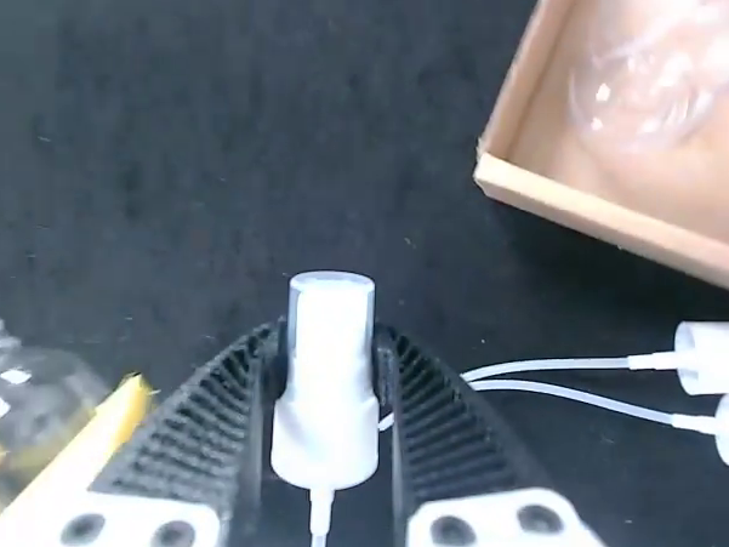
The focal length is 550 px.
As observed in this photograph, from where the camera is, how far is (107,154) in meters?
0.26

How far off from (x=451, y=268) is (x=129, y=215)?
0.15 metres

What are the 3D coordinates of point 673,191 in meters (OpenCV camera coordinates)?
(0.109, -0.029, 0.195)

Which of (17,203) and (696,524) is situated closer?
(696,524)

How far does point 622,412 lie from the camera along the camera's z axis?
0.20 m

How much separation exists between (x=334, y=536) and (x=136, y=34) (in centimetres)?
23.9

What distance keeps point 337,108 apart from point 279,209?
0.160ft

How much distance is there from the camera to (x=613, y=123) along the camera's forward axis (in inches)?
7.86

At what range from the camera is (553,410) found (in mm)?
207

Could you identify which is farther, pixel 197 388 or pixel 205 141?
pixel 205 141

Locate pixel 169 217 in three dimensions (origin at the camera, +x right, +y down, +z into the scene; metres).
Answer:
(-0.089, -0.025, 0.249)

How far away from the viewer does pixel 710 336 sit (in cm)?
18.1

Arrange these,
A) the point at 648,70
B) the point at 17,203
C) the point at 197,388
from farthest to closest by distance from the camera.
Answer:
the point at 17,203, the point at 648,70, the point at 197,388

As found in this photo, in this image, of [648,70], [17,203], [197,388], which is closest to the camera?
[197,388]

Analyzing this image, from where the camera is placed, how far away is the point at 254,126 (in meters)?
0.24

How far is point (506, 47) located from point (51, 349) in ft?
0.81

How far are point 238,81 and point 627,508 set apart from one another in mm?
228

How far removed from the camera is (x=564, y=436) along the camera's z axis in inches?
8.11

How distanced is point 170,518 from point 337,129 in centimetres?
17.8

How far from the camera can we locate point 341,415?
4.72 inches

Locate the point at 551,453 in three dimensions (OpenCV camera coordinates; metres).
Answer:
(0.070, 0.067, 0.208)

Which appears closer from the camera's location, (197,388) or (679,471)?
(197,388)

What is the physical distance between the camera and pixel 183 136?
0.24 meters
